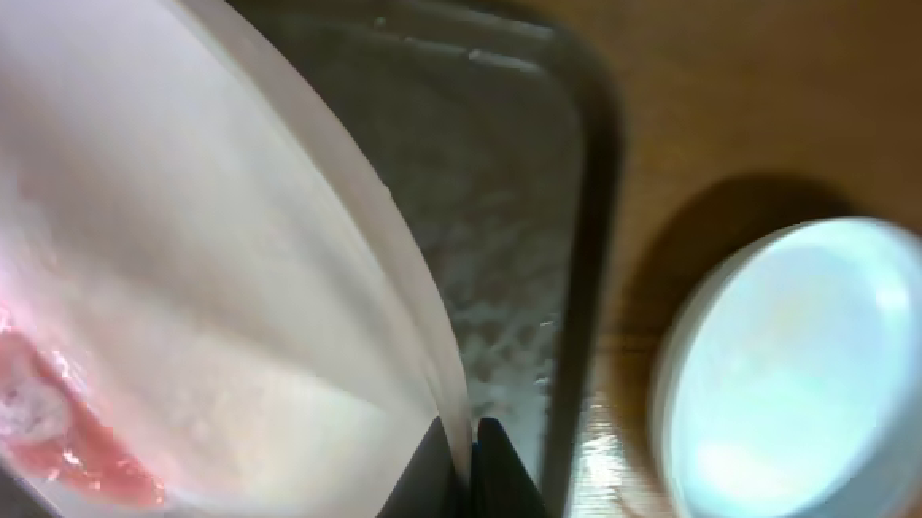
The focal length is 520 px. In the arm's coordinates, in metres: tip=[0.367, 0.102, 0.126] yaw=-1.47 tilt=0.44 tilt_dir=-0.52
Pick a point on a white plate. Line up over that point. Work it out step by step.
White plate: pixel (809, 380)
Spot straight below the gripper: (385, 315)
Offset right in the image ≈ 0.229 m
Offset up in the image ≈ -0.046 m
Image right, in the arm's axes = (cos(yaw), sin(yaw)) = (cos(-1.47), sin(-1.47)) = (0.101, -0.995)
Image up, in the arm's axes = (-sin(yaw), cos(yaw)) = (0.995, 0.101)
Move = offset right × image right + offset up × image up = 0.229 × (0.101, -0.995) + (-0.046) × (0.995, 0.101) = (-0.023, -0.233) m
Goal = tip + move = (0.367, 0.102) + (-0.023, -0.233) = (0.344, -0.131) m
Length of the move = √((-0.023)² + (-0.233)²) = 0.234 m
Already lined up (within 0.02 m)? 0.234 ≥ 0.02, so no
